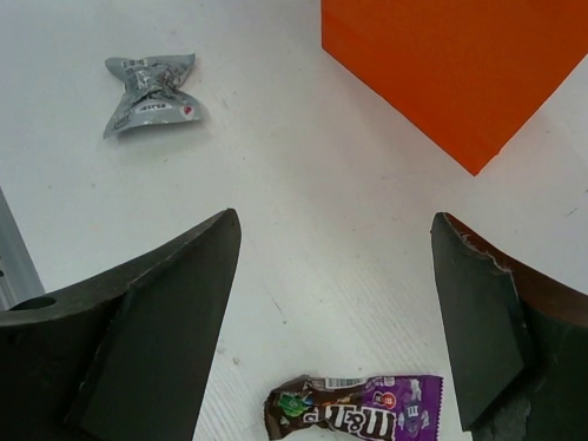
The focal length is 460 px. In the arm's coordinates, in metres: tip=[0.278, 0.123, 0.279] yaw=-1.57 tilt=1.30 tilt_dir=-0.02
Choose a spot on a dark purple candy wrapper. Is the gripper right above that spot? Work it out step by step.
Dark purple candy wrapper: at (387, 412)
Where the gripper would land: (319, 315)
Gap right in the image ~ 0.052 m
Gap up in the image ~ -0.071 m
Image right, in the arm's axes = (cos(yaw), sin(yaw)) = (cos(-1.57), sin(-1.57)) = (0.001, -1.000)
Image up, in the arm's axes = (-sin(yaw), cos(yaw)) = (1.000, 0.001)
Move = gap right * image right + gap up * image up = 0.052 * (0.001, -1.000) + (-0.071) * (1.000, 0.001) = (-0.071, -0.052) m
Goal = tip + move = (0.278, 0.123) + (-0.071, -0.052) = (0.207, 0.071) m
Distance to move = sqrt((-0.071)**2 + (-0.052)**2) = 0.088 m
Lined up (within 0.02 m)? 0.088 >= 0.02, so no
